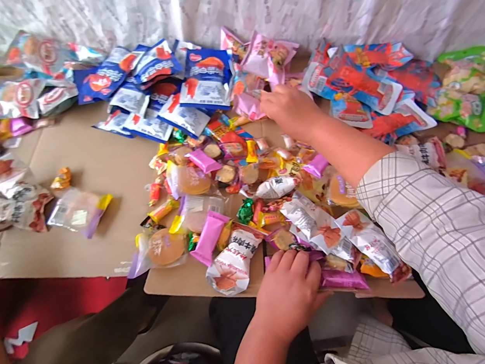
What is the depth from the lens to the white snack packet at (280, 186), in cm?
43.3
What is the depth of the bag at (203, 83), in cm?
55.3
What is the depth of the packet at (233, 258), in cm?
41.1
